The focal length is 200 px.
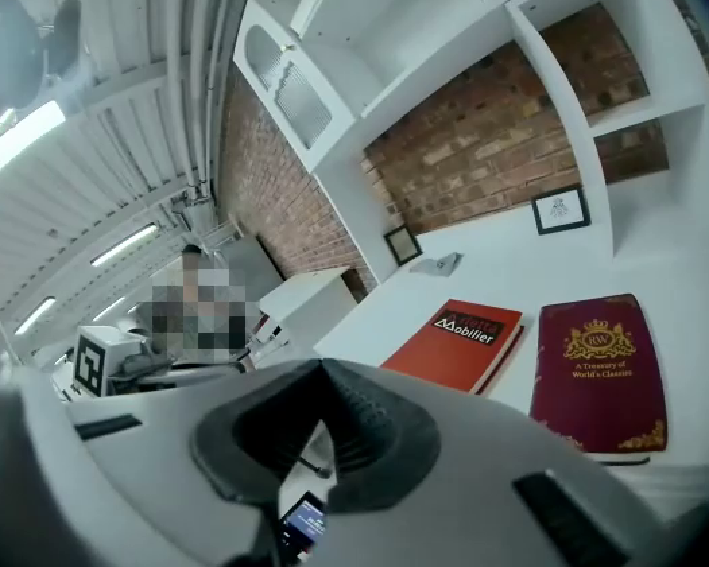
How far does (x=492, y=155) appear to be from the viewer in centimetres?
52.8

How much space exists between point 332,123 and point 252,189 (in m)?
1.699

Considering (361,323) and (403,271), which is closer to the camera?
(361,323)

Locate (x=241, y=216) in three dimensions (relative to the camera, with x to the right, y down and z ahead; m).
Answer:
(-1.550, -0.925, 2.466)

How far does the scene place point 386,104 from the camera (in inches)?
15.95

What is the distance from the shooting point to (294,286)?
1.815 metres

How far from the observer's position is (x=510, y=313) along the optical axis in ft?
1.071

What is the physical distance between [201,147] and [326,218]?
1716 millimetres

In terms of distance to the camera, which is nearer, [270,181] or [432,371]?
[432,371]

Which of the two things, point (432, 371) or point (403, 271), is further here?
point (403, 271)

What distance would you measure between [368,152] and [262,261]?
2118mm

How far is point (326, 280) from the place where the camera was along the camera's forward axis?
1.400 metres

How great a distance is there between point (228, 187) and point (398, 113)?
102.42 inches

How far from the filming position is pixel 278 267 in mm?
2621

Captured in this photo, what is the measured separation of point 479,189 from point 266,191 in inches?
66.09

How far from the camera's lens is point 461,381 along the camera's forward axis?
0.921 feet

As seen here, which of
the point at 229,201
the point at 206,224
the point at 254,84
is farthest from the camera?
the point at 206,224

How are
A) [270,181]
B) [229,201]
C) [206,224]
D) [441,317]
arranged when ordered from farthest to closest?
[206,224] → [229,201] → [270,181] → [441,317]

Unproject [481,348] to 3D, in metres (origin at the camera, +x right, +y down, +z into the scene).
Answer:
(0.207, 0.107, 0.308)

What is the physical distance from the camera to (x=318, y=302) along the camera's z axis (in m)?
1.314

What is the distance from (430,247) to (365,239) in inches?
10.74

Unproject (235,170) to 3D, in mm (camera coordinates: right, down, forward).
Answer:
(-1289, -1237, 1800)

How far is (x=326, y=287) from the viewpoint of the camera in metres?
1.347
